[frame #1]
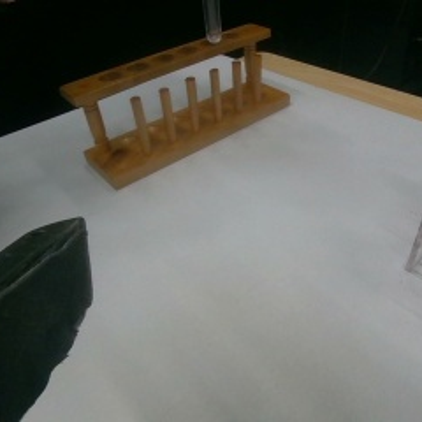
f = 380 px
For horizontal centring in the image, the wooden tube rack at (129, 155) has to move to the right.
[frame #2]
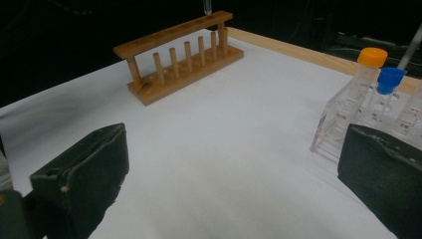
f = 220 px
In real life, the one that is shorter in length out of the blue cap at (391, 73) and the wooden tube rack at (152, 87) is the blue cap.
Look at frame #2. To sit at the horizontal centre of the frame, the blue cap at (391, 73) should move left.
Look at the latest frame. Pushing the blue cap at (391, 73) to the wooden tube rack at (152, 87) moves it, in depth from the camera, farther
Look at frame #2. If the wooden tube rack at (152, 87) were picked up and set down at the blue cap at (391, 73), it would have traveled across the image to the right.
